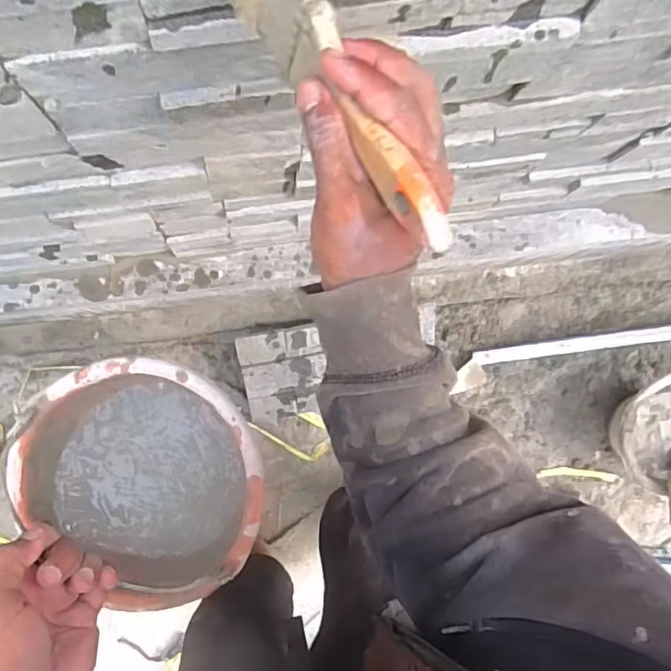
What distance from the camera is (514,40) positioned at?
1.514 ft

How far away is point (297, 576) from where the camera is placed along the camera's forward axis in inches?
45.55

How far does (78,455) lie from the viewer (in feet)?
1.742

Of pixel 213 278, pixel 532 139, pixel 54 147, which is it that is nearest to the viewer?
pixel 54 147

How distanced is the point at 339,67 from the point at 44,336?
0.969 m

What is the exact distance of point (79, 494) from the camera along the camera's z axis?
527 mm

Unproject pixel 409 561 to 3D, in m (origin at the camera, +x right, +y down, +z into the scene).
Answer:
(0.045, 0.145, 0.337)

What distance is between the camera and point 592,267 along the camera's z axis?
1.202 meters

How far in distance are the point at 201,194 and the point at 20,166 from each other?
0.676ft

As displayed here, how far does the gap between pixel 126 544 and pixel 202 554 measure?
8.2cm

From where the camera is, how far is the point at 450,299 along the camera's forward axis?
3.904 ft

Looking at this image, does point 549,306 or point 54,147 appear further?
point 549,306

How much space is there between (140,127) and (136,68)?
0.277ft

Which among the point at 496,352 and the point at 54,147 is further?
the point at 496,352

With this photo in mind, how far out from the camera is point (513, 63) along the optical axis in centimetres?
48.7

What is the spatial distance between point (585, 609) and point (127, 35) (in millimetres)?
424

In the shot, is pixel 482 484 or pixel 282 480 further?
pixel 282 480

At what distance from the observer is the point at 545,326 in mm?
1240

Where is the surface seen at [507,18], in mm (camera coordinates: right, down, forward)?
(109, -203, 451)

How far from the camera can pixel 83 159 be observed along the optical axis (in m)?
0.540

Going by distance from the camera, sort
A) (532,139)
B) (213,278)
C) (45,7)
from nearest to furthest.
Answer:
(45,7) < (532,139) < (213,278)

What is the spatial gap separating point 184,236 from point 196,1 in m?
0.509

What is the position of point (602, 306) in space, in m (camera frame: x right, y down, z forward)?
(0.522, -0.033, 1.240)
